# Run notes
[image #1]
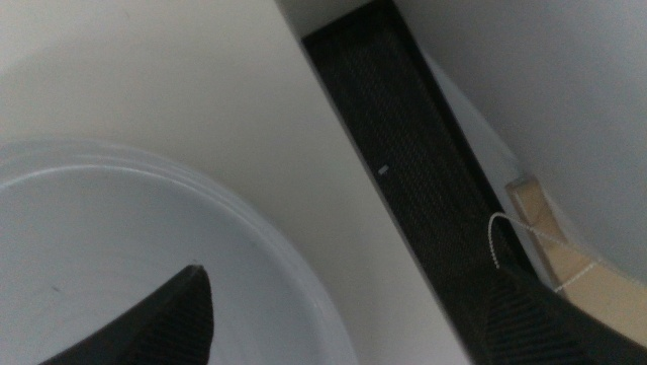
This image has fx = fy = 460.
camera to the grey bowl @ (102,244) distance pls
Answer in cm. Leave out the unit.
16.7
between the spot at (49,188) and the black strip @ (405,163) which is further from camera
black strip @ (405,163)
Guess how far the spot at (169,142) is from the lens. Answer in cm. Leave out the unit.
16.3
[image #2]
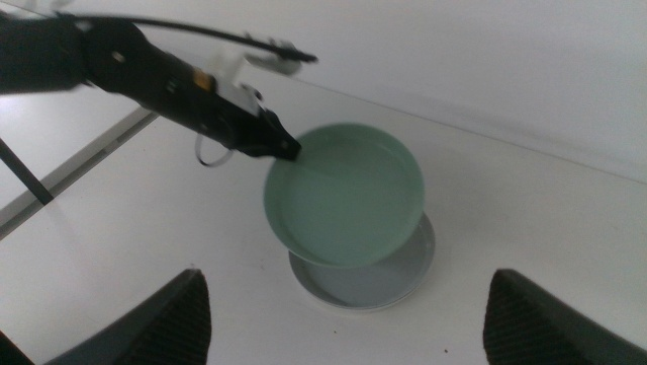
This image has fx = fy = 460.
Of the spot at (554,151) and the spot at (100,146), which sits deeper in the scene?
spot at (100,146)
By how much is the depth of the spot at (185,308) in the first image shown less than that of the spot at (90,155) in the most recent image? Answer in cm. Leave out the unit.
71.0
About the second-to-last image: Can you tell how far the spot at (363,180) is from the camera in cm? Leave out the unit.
16.1
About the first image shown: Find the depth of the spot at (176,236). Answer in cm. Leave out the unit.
16.5
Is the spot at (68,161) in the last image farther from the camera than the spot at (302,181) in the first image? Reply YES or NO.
YES
